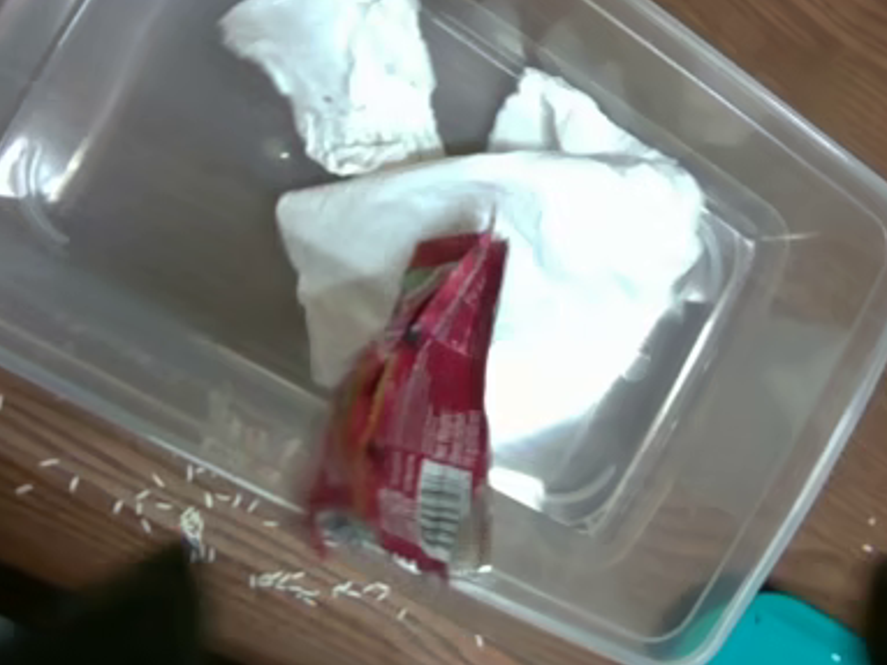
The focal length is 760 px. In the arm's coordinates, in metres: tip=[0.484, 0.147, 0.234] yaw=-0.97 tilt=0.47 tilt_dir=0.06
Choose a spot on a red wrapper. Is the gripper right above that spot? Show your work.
Red wrapper: pixel (397, 501)
Going straight down, the gripper lands at: (434, 431)
Offset right in the image ~ -0.009 m
Offset up in the image ~ -0.017 m
Image right, in the arm's axes = (cos(yaw), sin(yaw)) = (cos(-0.97), sin(-0.97)) = (0.565, -0.825)
Image up, in the arm's axes = (-sin(yaw), cos(yaw)) = (0.825, 0.565)
Move = offset right * image right + offset up * image up = -0.009 * (0.565, -0.825) + (-0.017) * (0.825, 0.565) = (-0.019, -0.002) m
New position = tip + move = (0.484, 0.147) + (-0.019, -0.002) = (0.465, 0.145) m
Length of the move = sqrt((-0.019)**2 + (-0.002)**2) = 0.019 m
Lined up (within 0.02 m)? 0.019 < 0.02, so yes
